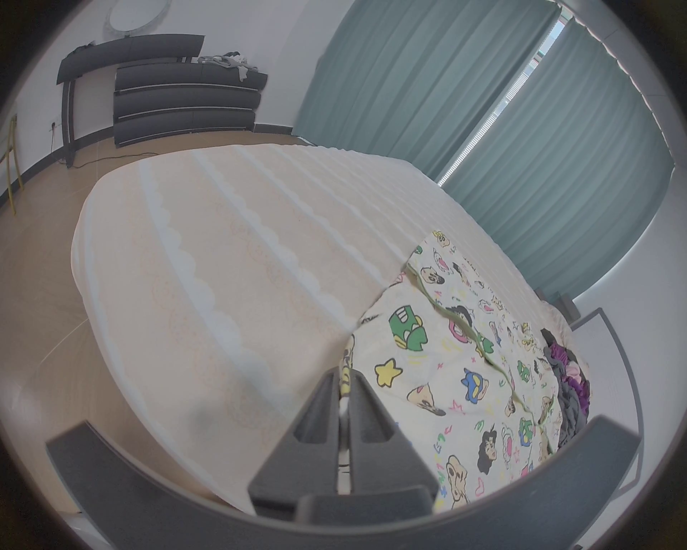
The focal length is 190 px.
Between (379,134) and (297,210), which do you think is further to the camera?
(379,134)

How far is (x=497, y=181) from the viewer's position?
1.041 meters

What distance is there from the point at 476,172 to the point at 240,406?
1.688m

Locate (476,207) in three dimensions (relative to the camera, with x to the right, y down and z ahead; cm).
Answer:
(105.4, -52.4, 121.7)

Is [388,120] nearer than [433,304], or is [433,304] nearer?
[433,304]

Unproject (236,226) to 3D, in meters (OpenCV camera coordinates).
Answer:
(-0.097, -0.044, 0.153)

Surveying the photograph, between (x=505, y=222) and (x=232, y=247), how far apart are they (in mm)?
1752

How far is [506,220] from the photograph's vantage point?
1131mm

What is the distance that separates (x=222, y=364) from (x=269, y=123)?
2181 millimetres

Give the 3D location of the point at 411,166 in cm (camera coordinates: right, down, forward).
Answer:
(43.5, -67.8, 102.5)

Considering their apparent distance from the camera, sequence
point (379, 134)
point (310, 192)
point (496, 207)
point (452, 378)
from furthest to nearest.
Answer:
1. point (379, 134)
2. point (496, 207)
3. point (310, 192)
4. point (452, 378)

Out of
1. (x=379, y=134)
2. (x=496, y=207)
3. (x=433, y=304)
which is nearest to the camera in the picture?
(x=433, y=304)

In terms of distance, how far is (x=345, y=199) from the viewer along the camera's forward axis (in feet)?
0.949

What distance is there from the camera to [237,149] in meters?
0.248

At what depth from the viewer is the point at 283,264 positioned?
0.155 m

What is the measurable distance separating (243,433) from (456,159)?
1.683 m

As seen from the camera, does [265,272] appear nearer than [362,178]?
Yes

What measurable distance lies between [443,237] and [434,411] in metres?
0.359

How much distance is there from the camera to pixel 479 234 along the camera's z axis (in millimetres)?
775

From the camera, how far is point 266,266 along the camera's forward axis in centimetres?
14.5

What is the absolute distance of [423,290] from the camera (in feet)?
0.714

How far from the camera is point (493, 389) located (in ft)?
0.559

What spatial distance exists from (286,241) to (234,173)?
0.434 ft
